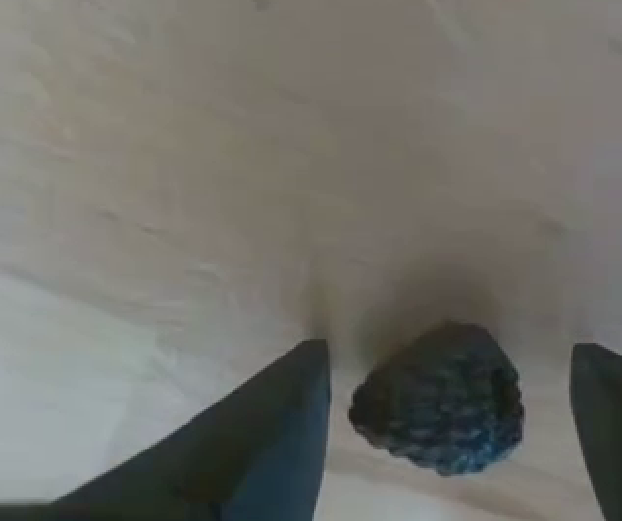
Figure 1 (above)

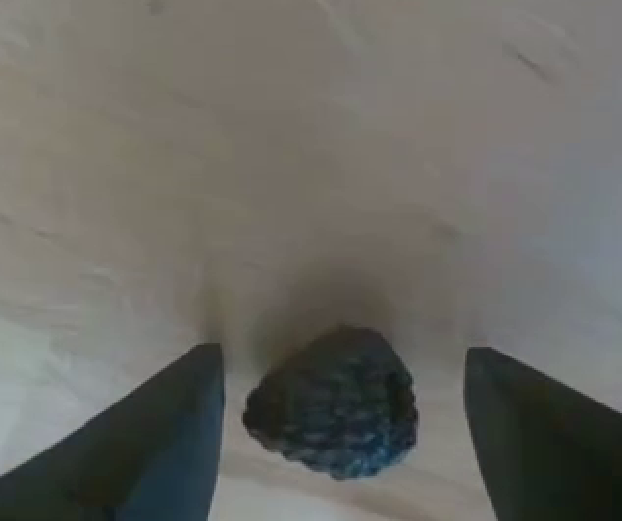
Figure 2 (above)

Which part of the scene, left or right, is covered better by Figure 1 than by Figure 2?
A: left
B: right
A
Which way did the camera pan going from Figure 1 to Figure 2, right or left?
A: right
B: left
A
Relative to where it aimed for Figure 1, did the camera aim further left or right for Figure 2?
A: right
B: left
A
